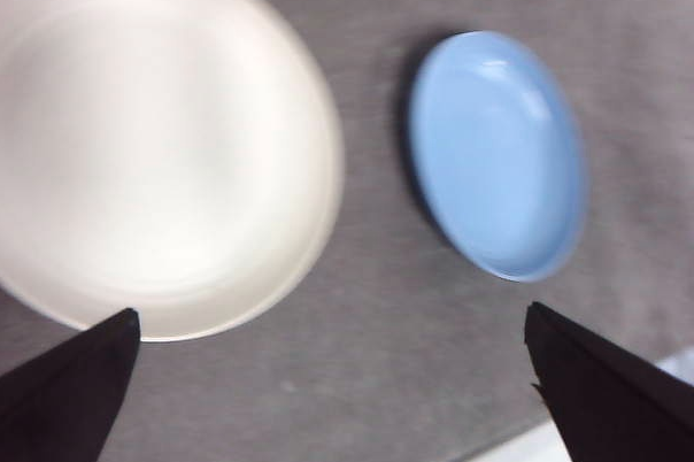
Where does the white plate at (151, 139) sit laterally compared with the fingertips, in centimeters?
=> left 10.2
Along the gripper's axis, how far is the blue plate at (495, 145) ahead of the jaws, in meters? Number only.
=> 0.322
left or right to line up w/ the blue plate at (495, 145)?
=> right
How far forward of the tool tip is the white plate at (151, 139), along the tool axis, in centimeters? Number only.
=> 17.4
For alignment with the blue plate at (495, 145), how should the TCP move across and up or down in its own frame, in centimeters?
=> right 13.4, down 4.4
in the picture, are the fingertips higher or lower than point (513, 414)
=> higher
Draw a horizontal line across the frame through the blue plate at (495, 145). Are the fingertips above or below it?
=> below
